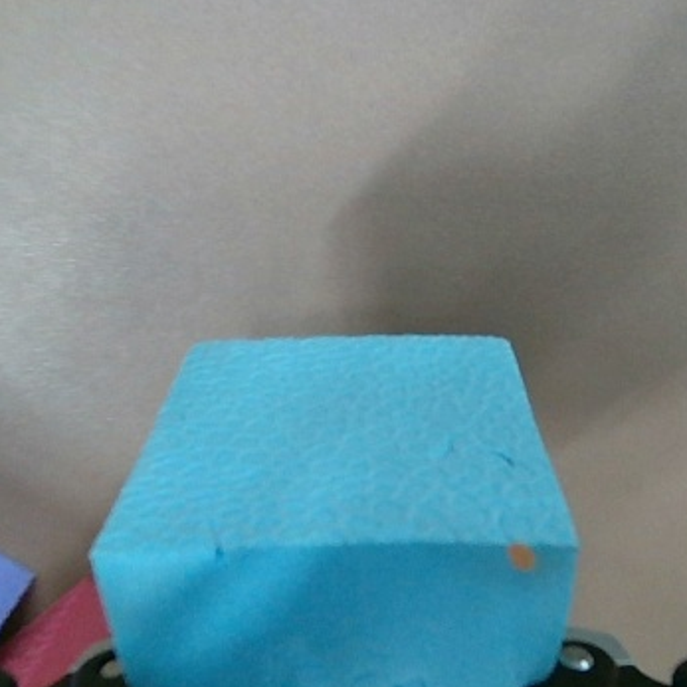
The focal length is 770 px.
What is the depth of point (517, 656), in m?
0.100
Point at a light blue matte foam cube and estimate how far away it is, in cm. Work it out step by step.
Location: (335, 549)
Edges: (92, 556), (575, 556)
Size in pixels = 575 − 92 = 483 px
True size ≈ 5.8 cm
Distance from the camera = focal length × true size / size in pixels = 770 × 5.8 / 483 = 9.2 cm
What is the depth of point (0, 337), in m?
0.188
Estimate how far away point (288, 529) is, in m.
0.094
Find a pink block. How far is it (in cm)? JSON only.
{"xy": [48, 646], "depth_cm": 19.8}
